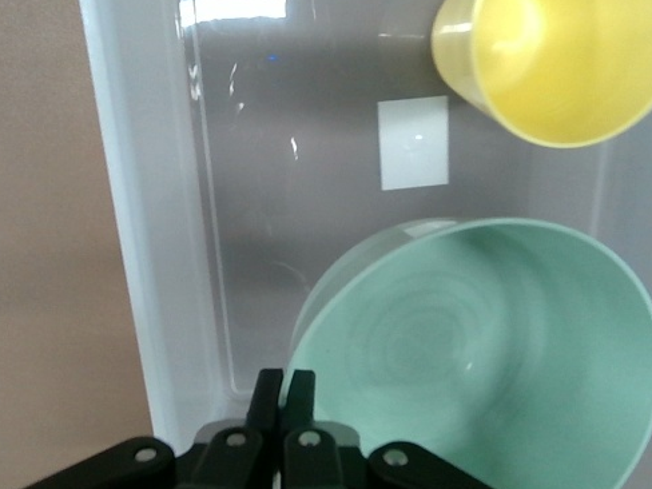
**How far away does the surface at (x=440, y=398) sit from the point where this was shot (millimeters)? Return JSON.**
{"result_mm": 210}

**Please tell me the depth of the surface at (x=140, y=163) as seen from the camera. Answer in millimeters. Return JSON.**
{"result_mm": 177}

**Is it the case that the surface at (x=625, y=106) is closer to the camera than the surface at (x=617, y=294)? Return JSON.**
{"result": false}

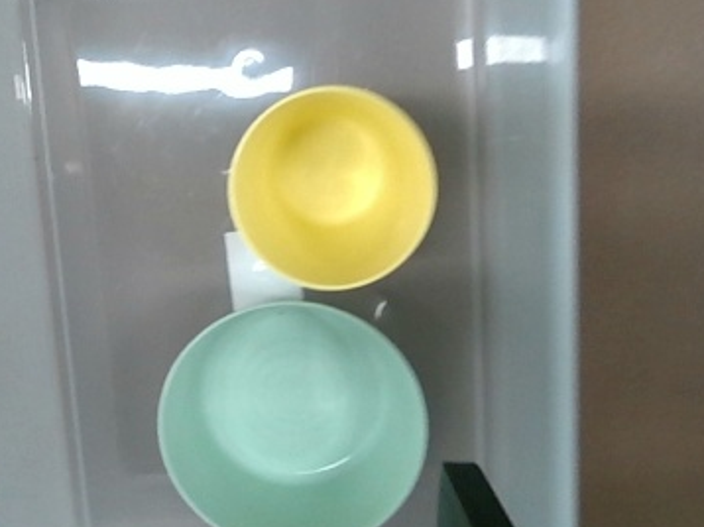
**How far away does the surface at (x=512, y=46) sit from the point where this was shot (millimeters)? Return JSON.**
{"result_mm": 328}

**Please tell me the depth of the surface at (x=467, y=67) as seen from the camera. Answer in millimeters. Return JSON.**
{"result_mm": 361}

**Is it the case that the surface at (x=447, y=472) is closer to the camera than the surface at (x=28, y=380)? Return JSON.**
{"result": true}

